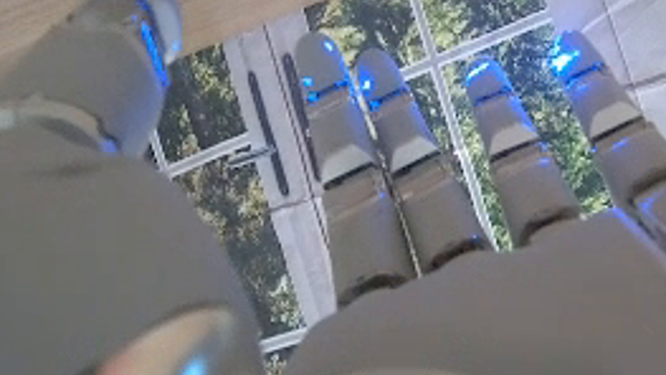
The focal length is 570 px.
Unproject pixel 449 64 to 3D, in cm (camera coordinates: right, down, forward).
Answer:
(11.3, -10.8, 52.5)

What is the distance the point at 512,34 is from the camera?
49.4cm

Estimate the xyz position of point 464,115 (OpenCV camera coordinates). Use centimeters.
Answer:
(12.7, -6.3, 52.4)

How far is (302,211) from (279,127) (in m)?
0.08

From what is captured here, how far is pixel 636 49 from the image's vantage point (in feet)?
1.46

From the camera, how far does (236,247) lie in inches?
26.02

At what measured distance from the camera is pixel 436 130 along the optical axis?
0.54m

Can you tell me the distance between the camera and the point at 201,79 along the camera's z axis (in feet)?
2.14

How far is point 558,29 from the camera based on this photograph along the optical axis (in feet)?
1.55

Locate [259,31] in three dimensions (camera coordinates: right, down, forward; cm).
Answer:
(-7.2, -15.2, 61.2)

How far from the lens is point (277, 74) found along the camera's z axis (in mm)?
608

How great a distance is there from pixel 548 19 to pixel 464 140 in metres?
0.13

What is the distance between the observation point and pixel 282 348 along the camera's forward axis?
65.3cm

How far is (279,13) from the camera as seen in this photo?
22.99 inches
